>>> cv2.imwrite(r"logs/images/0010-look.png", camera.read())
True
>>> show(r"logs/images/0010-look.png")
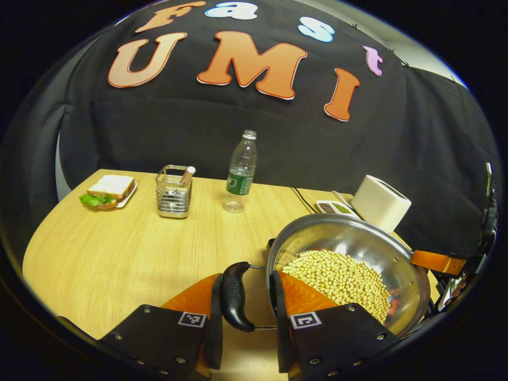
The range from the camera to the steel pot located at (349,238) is 26.2 centimetres.
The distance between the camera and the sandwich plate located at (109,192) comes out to 29.8 centimetres.
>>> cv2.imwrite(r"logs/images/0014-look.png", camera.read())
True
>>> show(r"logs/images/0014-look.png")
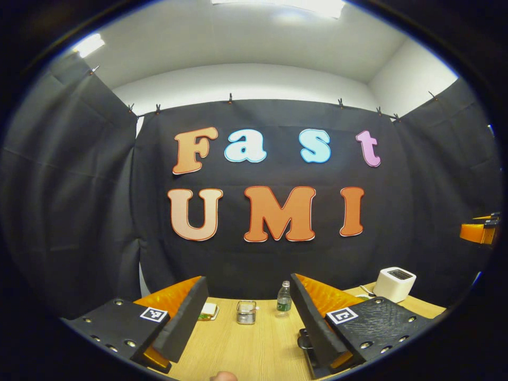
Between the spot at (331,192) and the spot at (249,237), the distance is 51.1 centimetres.
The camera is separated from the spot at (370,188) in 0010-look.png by 51.2 centimetres.
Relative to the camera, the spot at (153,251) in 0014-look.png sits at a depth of 81.1 centimetres.
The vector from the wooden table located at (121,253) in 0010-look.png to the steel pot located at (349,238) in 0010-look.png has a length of 42.2 centimetres.
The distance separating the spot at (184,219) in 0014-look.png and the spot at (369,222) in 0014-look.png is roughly 106.4 centimetres.
